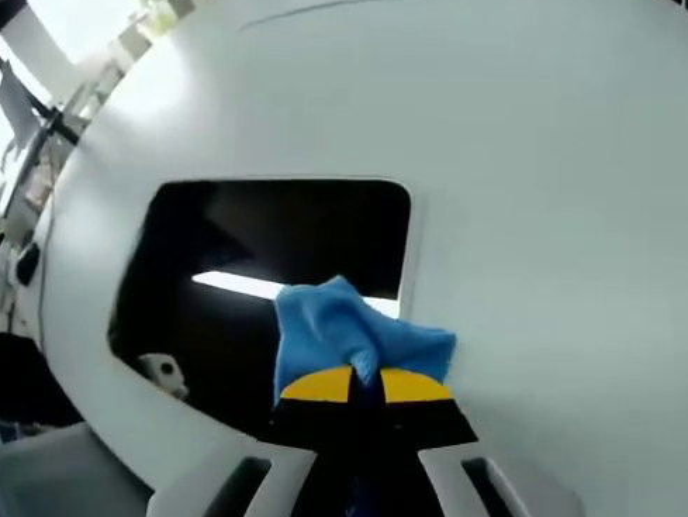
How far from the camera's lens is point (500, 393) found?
118mm

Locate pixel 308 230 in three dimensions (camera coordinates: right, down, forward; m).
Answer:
(-0.020, -0.016, 0.172)

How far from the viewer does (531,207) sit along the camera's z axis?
0.144 m

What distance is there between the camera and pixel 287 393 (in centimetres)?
8.9

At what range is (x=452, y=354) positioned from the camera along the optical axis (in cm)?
12.1

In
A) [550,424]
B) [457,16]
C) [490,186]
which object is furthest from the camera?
[457,16]

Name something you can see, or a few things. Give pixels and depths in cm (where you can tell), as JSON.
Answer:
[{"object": "mirror", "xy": [266, 257]}, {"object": "blue cloth", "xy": [344, 334], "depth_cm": 11.7}]

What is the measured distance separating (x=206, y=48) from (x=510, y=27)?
45.7cm

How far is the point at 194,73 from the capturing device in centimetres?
32.9

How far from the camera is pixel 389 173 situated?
0.177m

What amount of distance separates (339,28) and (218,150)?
0.202 metres

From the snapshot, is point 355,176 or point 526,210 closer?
point 526,210

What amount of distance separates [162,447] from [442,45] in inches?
15.93

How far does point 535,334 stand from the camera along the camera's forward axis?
123 millimetres

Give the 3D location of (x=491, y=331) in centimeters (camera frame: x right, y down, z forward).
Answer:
(7.2, 3.7, 13.0)

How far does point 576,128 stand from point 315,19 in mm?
339

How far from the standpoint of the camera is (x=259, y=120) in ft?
0.762

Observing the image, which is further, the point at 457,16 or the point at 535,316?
the point at 457,16
